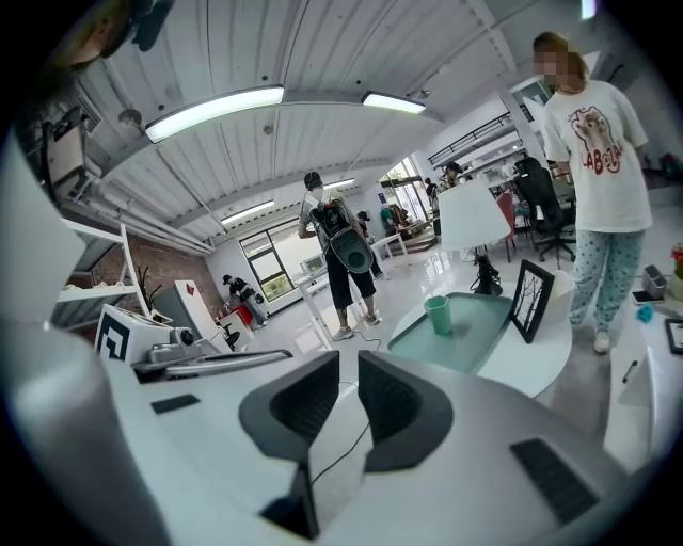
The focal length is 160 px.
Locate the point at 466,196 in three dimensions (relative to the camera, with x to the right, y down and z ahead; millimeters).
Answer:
(309, -194, 337)

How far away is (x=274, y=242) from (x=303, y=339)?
9.914 feet

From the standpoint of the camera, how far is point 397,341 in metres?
0.45

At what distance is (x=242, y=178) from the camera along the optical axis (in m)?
2.34

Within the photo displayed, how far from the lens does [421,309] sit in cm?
55.1

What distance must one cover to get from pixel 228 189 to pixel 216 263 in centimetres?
235.8

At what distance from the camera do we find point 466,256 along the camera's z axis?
90.23 inches

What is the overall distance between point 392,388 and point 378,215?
5.00m

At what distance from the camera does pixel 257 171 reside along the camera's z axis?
2.35 metres

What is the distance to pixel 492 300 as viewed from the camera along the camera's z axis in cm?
38.5

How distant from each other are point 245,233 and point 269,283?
61.80 inches

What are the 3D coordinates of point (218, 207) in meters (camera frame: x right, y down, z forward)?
(-2.474, -1.237, 2.485)

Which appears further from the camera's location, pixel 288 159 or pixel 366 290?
pixel 288 159

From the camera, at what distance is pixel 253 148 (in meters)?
1.81

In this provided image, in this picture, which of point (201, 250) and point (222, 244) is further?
point (222, 244)

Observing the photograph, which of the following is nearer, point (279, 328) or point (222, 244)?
point (279, 328)

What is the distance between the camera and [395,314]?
1.87 metres
